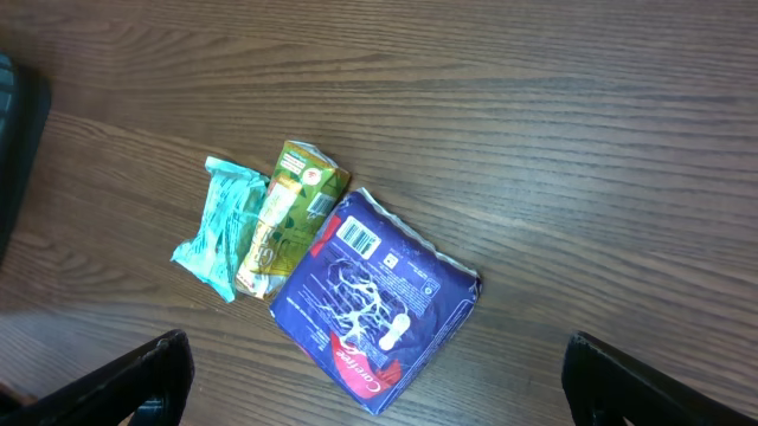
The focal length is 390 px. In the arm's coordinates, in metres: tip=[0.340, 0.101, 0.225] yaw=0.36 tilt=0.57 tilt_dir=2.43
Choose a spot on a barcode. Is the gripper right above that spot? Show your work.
Barcode: at (353, 232)
Going straight down, the gripper lands at: (454, 276)
Error right in the picture ≈ -0.075 m
Error up in the picture ≈ 0.031 m
Picture right, in the arm's axes = (cos(yaw), sin(yaw)) = (cos(0.36), sin(0.36)) = (0.936, 0.352)
Picture up, in the arm's axes = (-sin(yaw), cos(yaw)) = (-0.352, 0.936)
Move = error right * picture right + error up * picture up = -0.075 * (0.936, 0.352) + 0.031 * (-0.352, 0.936) = (-0.081, 0.003) m
Target = tip + move = (0.340, 0.101) + (-0.081, 0.003) = (0.259, 0.104) m
Distance to move = sqrt((-0.081)^2 + 0.003^2) = 0.081 m
Lined up (within 0.02 m)? 0.081 >= 0.02, so no
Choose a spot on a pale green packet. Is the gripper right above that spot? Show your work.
Pale green packet: at (211, 253)
Going straight down, the gripper lands at: (454, 276)
Error right in the picture ≈ -0.224 m
Error up in the picture ≈ 0.012 m
Picture right, in the arm's axes = (cos(yaw), sin(yaw)) = (cos(0.36), sin(0.36)) = (0.936, 0.352)
Picture up, in the arm's axes = (-sin(yaw), cos(yaw)) = (-0.352, 0.936)
Move = error right * picture right + error up * picture up = -0.224 * (0.936, 0.352) + 0.012 * (-0.352, 0.936) = (-0.214, -0.068) m
Target = tip + move = (0.340, 0.101) + (-0.214, -0.068) = (0.126, 0.033) m
Distance to move = sqrt((-0.214)^2 + (-0.068)^2) = 0.225 m
Lined up (within 0.02 m)? 0.225 >= 0.02, so no
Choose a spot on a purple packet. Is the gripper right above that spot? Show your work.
Purple packet: at (374, 301)
Going straight down, the gripper lands at: (454, 276)
Error right in the picture ≈ -0.056 m
Error up in the picture ≈ -0.019 m
Picture right, in the arm's axes = (cos(yaw), sin(yaw)) = (cos(0.36), sin(0.36)) = (0.936, 0.352)
Picture up, in the arm's axes = (-sin(yaw), cos(yaw)) = (-0.352, 0.936)
Move = error right * picture right + error up * picture up = -0.056 * (0.936, 0.352) + (-0.019) * (-0.352, 0.936) = (-0.046, -0.037) m
Target = tip + move = (0.340, 0.101) + (-0.046, -0.037) = (0.294, 0.064) m
Distance to move = sqrt((-0.046)^2 + (-0.037)^2) = 0.059 m
Lined up (within 0.02 m)? 0.059 >= 0.02, so no
